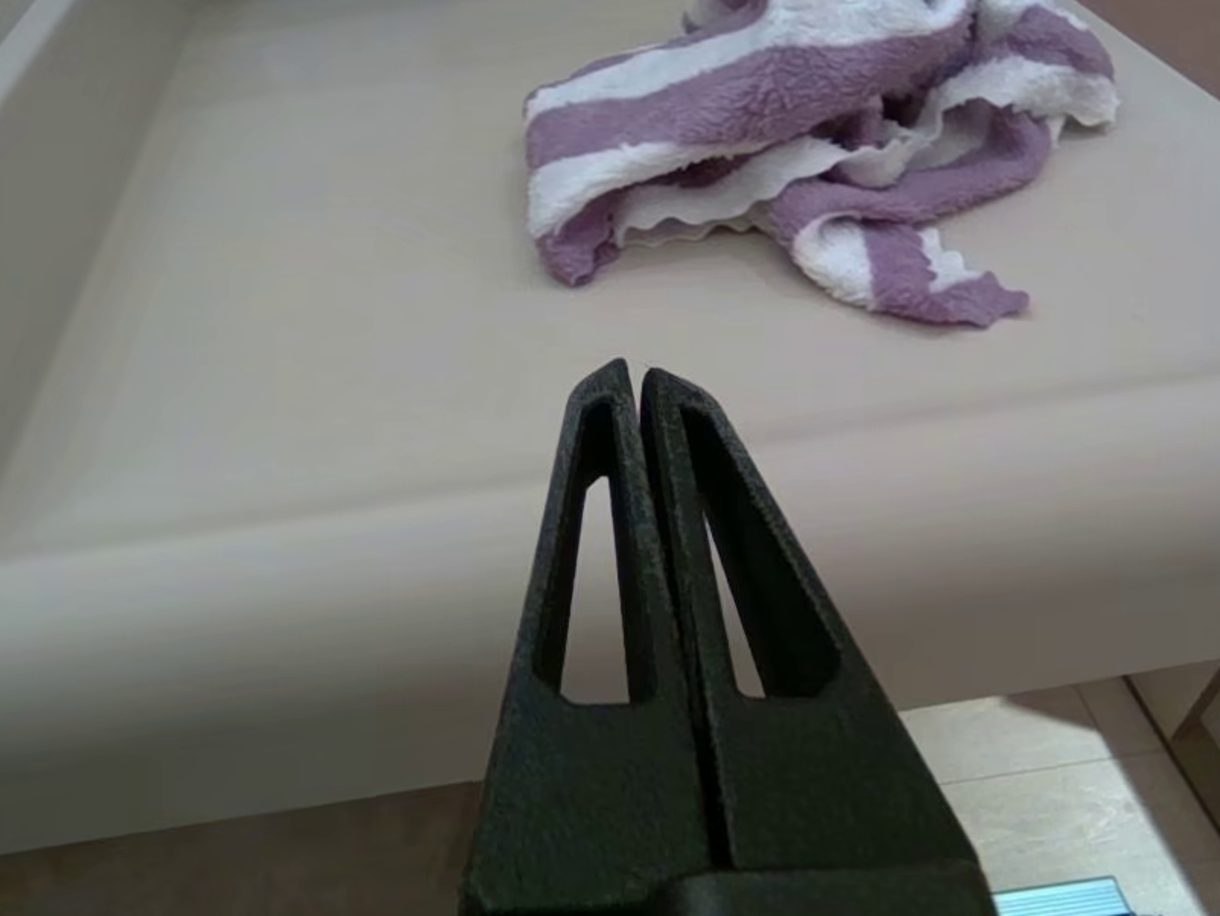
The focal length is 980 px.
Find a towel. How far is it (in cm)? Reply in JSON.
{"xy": [814, 113], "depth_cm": 26.3}
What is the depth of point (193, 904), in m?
0.923
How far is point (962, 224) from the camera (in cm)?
28.3
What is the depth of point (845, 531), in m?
0.216
